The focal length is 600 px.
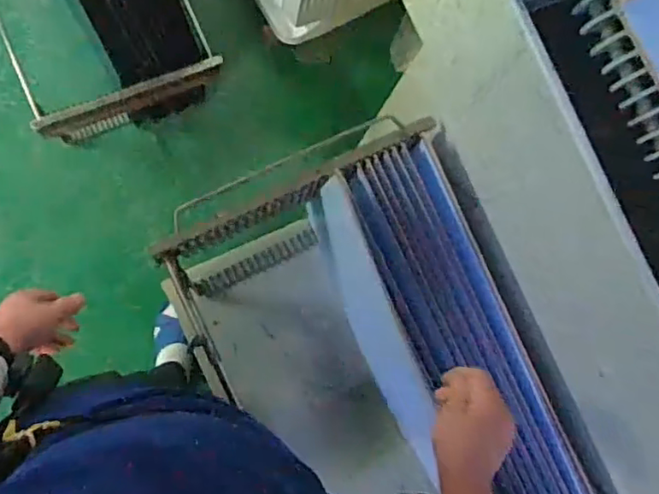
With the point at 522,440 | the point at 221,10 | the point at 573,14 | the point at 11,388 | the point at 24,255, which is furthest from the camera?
the point at 221,10

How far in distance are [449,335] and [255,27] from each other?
4.027 feet

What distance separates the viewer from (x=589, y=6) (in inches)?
25.94

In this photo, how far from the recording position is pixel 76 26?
1.632m

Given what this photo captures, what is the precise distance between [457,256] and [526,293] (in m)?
0.118

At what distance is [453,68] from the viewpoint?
78.0 centimetres

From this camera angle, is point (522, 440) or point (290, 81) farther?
point (290, 81)

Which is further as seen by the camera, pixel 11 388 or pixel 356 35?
pixel 356 35

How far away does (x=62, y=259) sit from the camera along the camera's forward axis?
1.575m

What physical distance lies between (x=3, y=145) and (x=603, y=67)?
1460mm

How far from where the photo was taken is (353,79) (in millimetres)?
1658

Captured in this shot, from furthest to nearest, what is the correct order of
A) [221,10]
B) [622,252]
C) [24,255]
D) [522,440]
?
[221,10], [24,255], [522,440], [622,252]

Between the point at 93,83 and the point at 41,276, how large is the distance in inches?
21.43

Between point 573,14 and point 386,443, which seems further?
point 386,443

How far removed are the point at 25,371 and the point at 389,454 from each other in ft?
2.164

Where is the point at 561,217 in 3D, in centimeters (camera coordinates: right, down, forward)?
(26.3, -3.2, 69.7)

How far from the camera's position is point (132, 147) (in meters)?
1.591

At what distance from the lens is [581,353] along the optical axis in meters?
0.770

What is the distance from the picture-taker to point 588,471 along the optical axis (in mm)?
870

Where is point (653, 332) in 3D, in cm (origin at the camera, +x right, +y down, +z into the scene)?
(32.8, 8.7, 61.7)

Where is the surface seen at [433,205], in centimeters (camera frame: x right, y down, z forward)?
(14.1, -5.5, 82.8)

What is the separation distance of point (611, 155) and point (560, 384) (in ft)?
1.120

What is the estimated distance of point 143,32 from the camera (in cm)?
134.9
